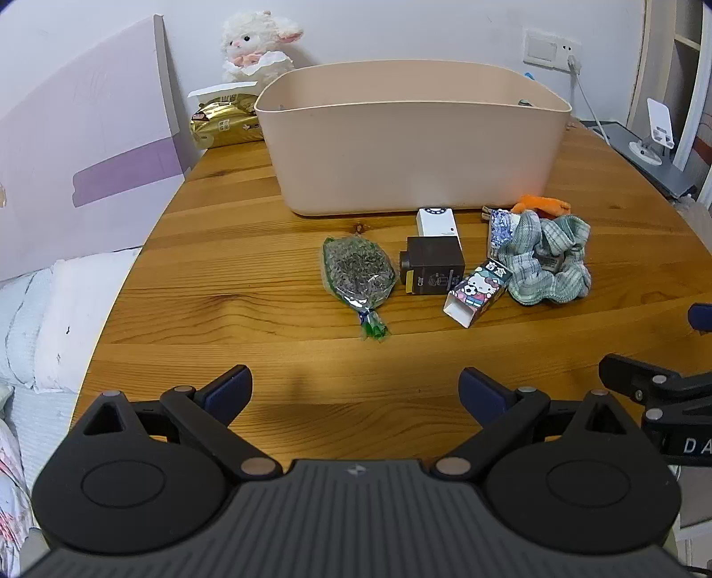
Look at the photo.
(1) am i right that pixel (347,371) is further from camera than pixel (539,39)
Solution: No.
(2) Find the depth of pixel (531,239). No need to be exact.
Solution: 9 inches from the camera.
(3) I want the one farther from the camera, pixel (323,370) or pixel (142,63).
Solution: The more distant is pixel (142,63).
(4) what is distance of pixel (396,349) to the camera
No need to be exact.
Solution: Close to 9 inches.
